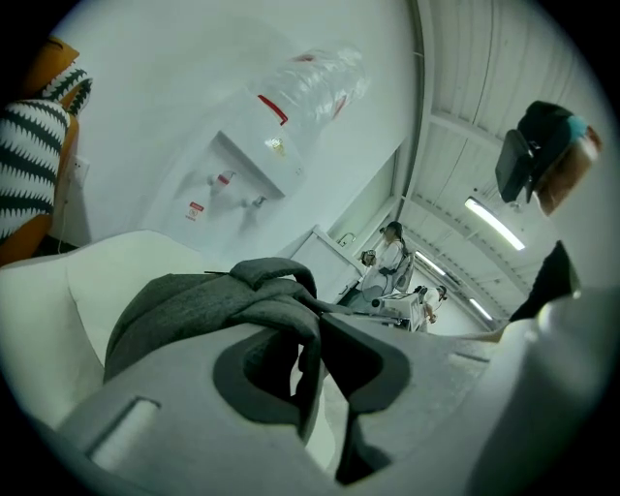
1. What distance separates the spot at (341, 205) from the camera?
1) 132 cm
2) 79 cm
1
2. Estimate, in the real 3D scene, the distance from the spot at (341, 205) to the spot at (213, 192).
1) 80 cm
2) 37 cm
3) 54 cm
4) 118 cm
4
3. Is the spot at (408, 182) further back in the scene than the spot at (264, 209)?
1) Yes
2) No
1
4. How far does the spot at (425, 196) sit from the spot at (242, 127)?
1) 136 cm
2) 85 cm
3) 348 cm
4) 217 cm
3
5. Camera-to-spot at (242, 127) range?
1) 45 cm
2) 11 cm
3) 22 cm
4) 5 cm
3
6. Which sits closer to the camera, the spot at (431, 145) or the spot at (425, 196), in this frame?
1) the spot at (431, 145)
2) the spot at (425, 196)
1
